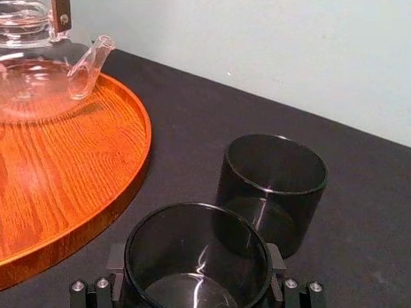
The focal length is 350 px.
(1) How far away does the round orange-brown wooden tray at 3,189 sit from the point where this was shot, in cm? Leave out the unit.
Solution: 24.5
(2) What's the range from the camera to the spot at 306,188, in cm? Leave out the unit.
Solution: 24.3
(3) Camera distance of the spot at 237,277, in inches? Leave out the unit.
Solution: 7.4
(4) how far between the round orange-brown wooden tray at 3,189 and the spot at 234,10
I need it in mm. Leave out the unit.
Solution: 327
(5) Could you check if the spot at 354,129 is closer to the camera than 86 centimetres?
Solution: yes
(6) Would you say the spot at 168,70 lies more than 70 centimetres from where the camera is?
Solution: no
